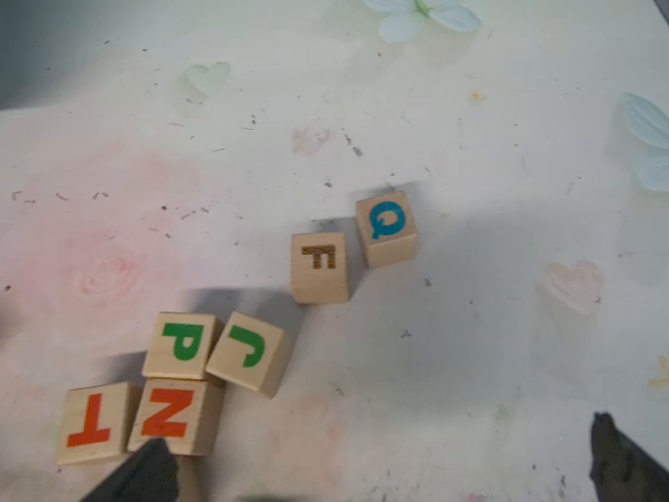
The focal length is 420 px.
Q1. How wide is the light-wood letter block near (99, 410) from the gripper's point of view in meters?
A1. 0.031m

